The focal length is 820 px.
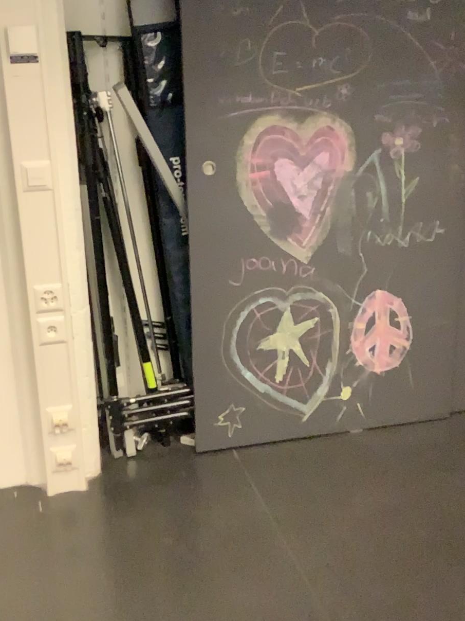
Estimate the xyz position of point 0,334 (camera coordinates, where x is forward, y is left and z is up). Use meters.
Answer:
(2.66, 0.76, -0.08)

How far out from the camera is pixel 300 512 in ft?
8.70

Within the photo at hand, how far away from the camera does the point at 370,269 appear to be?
2958mm

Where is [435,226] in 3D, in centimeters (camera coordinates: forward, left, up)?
(298, -74, 30)

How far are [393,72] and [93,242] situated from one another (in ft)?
3.96

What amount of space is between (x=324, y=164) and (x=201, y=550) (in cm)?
132

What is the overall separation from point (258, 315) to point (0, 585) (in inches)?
48.0

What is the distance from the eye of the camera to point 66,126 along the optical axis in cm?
244

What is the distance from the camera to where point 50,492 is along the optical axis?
2775mm

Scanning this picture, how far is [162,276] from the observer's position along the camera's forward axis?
295 cm

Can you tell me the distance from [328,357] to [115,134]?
3.67 feet

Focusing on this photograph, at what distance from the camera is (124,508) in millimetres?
2697

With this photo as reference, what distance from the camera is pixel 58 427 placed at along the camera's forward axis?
2.72 m

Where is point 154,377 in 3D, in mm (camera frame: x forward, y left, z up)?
(3134, 299, -255)

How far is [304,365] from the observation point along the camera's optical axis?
9.91ft

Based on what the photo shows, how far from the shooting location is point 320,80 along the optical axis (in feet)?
8.80
